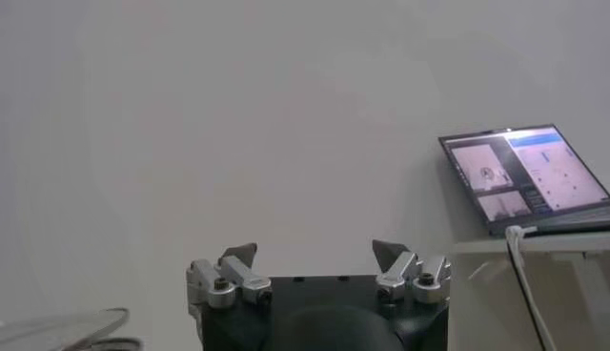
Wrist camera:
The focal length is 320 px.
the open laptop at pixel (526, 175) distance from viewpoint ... 26.9 inches
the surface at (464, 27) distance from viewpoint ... 32.4 inches
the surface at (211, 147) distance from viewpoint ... 26.1 inches
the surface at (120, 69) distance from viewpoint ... 25.8 inches
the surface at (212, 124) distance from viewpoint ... 26.3 inches
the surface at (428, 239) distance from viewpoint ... 27.4 inches
